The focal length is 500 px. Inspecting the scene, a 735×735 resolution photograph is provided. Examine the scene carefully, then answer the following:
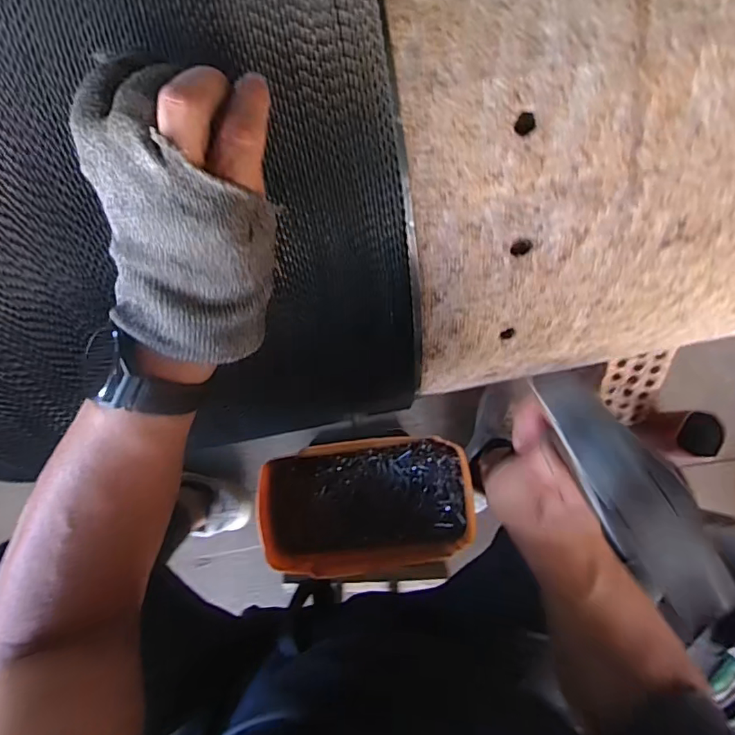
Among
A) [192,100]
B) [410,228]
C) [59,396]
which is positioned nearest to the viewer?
[192,100]

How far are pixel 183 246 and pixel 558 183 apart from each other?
0.802 ft

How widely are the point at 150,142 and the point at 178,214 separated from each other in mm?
32

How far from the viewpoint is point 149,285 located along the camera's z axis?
0.261m

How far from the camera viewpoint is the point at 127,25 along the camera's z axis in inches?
10.61

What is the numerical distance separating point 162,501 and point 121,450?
0.178ft

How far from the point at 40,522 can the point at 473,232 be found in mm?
325

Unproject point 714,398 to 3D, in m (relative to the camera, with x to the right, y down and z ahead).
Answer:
(0.658, 0.058, 0.949)

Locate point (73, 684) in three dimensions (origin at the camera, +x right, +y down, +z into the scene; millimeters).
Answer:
(-167, 180, 285)

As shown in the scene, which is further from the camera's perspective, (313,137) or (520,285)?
(520,285)

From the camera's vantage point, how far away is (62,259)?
0.311 m

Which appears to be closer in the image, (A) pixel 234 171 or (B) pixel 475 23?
(A) pixel 234 171

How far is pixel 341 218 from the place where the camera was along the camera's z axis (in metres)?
0.322

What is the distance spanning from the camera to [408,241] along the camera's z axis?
0.337 meters

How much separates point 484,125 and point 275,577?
0.819 m

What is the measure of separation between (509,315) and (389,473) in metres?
0.223

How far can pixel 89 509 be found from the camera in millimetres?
292

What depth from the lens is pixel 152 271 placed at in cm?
25.3

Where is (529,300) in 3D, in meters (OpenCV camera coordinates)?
(0.128, -0.053, 0.395)

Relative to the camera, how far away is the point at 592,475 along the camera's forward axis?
173mm

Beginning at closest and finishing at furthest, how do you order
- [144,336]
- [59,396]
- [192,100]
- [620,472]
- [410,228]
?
1. [620,472]
2. [192,100]
3. [144,336]
4. [410,228]
5. [59,396]

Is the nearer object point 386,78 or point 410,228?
point 386,78

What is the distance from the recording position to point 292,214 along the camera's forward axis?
0.316m
